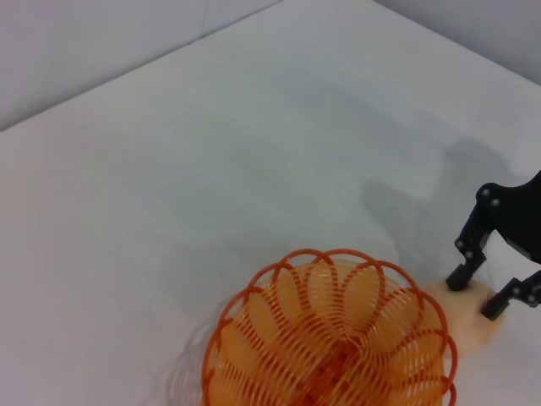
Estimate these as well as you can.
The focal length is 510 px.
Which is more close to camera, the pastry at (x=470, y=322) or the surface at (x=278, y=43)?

The pastry at (x=470, y=322) is nearer the lens.

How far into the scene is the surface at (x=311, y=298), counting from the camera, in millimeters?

339 millimeters from the camera.

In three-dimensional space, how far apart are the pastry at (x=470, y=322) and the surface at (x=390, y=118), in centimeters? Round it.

Somewhere around 28 centimeters.

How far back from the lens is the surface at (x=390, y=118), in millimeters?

Estimated at 577 millimeters.

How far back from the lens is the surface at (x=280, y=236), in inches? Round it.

I'd estimate 16 inches.

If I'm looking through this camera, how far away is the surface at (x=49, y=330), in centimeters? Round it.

The surface at (x=49, y=330) sits about 31 centimeters away.

